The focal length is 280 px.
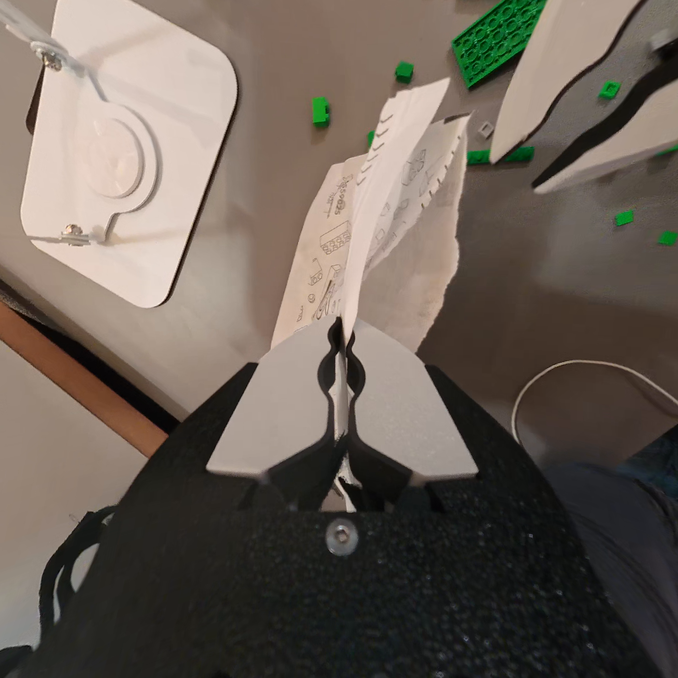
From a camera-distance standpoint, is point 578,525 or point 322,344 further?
point 578,525

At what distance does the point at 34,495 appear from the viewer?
0.301m

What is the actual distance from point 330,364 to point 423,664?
7.4 cm

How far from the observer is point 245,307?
265 mm

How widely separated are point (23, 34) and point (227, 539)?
0.363m

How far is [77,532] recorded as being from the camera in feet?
0.819

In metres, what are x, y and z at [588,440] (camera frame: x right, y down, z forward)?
(0.210, 0.086, 0.239)

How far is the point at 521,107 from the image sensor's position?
0.359ft

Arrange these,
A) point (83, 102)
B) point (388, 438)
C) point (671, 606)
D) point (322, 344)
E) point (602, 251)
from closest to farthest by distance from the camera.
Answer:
point (388, 438), point (322, 344), point (671, 606), point (602, 251), point (83, 102)

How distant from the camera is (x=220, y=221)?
0.825 feet

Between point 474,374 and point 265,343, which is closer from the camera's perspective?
point 474,374

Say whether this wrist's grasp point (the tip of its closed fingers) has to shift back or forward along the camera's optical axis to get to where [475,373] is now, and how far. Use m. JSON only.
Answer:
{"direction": "forward", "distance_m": 0.100}

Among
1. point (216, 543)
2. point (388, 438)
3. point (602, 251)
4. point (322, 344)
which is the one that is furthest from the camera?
point (602, 251)

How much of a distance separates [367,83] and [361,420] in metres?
0.251

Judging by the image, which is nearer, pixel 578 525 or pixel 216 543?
pixel 216 543

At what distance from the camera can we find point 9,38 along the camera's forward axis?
24.6cm

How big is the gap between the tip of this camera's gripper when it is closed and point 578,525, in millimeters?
211

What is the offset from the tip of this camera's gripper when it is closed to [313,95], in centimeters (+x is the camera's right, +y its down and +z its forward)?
(-2.0, -17.8, 7.4)

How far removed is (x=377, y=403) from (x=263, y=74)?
27.2 cm

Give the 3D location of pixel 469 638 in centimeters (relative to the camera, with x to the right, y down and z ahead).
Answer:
(1.8, 4.1, 3.9)

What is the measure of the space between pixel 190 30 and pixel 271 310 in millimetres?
225

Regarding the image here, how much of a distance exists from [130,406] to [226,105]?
0.289 metres

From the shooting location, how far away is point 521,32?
7.19 inches

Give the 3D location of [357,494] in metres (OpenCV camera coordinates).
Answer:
(0.016, 0.135, 0.247)

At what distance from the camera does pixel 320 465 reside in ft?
0.235

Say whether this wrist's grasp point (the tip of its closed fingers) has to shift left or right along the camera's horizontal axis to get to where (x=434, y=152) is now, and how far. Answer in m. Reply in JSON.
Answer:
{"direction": "right", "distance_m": 0.040}

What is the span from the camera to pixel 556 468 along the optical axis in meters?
0.236
